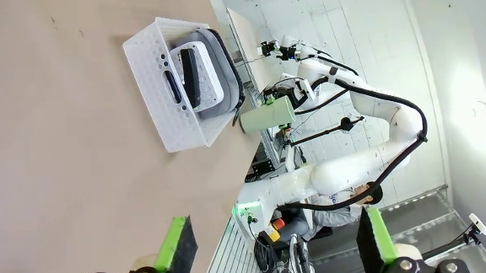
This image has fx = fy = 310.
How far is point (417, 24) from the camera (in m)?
3.042
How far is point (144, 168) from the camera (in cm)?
41.0
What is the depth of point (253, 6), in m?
3.415
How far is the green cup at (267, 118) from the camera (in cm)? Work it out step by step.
Actual size ~ 7.1 cm
Opposite edges: (263, 105), (270, 127)
Apparent size = sqrt((270 - 263)**2 + (127 - 105)**2) = 23 px
Depth = focal length * actual size / apparent size = 310 * 7.1 / 23 = 95.7 cm
